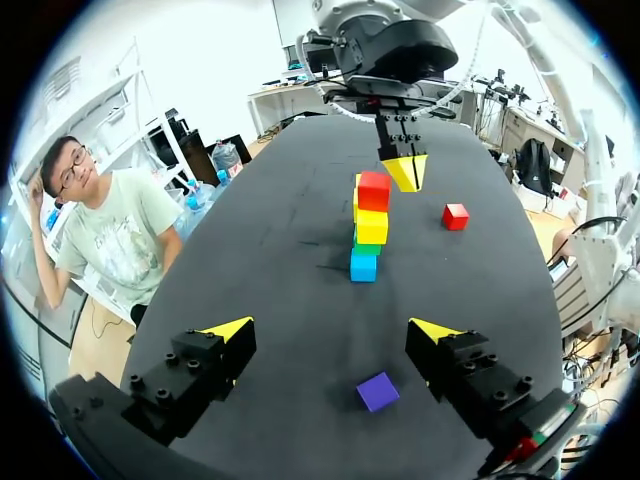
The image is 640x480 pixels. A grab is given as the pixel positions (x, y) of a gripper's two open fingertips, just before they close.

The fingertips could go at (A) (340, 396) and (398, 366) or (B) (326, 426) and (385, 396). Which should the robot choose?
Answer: A

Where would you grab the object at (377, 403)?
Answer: [[353, 404], [398, 378]]

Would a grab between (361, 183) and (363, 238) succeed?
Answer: Yes

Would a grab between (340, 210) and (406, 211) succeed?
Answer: Yes

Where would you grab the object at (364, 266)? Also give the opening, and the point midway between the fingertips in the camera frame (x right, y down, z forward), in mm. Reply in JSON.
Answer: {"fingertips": [[346, 212], [399, 217]], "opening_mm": 54, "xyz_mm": [44, -30, 208]}

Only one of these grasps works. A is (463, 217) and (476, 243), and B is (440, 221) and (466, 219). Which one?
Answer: B

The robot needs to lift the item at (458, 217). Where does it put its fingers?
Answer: [[436, 221], [470, 222]]

